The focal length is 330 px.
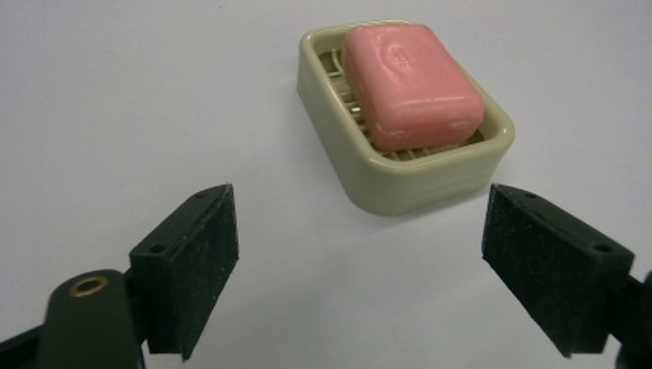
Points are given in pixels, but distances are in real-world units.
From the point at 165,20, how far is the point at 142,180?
16.2 centimetres

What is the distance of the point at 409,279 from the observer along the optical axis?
14.8cm

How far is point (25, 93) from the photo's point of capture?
20.5 cm

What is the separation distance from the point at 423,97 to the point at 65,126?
19.8cm

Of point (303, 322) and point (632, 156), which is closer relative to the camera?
point (303, 322)

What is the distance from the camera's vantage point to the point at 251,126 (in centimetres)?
19.8

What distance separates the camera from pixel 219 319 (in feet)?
0.43

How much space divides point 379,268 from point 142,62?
21.0 centimetres

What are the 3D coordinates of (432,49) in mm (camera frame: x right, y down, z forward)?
(57, -72, 178)

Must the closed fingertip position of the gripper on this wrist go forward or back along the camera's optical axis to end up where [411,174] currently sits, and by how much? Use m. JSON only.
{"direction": "forward", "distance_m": 0.034}

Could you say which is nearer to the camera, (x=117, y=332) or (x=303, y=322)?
(x=117, y=332)

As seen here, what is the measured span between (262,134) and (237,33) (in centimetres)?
11.4

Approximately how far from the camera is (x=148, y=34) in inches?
9.84

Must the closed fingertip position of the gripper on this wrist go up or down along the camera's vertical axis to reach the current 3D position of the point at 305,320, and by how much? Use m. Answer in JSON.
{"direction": "down", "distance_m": 0.047}

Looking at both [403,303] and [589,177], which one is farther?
[589,177]

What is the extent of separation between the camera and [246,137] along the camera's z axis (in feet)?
0.63

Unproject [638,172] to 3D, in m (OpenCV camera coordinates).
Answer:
(0.184, -0.007, 0.195)

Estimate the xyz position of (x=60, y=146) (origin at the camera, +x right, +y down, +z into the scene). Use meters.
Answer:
(-0.145, -0.021, 0.180)

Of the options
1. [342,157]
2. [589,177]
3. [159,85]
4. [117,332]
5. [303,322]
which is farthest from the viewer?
[159,85]

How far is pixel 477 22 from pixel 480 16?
1.2 cm

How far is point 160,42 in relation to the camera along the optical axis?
0.802 ft

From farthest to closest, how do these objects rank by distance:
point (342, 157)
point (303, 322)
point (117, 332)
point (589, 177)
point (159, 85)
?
point (159, 85) > point (589, 177) > point (342, 157) > point (303, 322) > point (117, 332)

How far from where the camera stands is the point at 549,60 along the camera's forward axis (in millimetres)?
262

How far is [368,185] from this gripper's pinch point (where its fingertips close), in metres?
0.04

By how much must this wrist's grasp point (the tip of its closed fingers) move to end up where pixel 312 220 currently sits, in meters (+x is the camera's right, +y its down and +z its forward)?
(-0.016, 0.010, 0.049)

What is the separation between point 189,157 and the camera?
0.18 metres

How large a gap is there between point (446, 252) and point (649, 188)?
134mm
